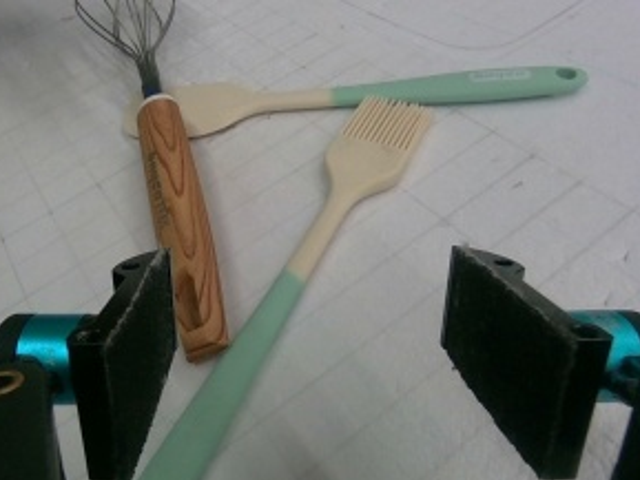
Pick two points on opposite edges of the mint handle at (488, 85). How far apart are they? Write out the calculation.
Real size ~ 10.2 cm
Edges: (333, 98), (584, 77)
Apparent size = sqrt((584 - 333)**2 + (98 - 77)**2) = 252 px
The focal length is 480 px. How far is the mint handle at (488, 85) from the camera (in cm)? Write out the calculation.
Depth = focal length * real size / apparent size = 480 * 10.2 / 252 = 19.4 cm
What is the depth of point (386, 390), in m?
0.14
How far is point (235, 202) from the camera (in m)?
0.20
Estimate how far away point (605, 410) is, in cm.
12.6
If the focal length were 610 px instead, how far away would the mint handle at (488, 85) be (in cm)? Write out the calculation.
Depth = focal length * real size / apparent size = 610 * 10.2 / 252 = 24.7 cm
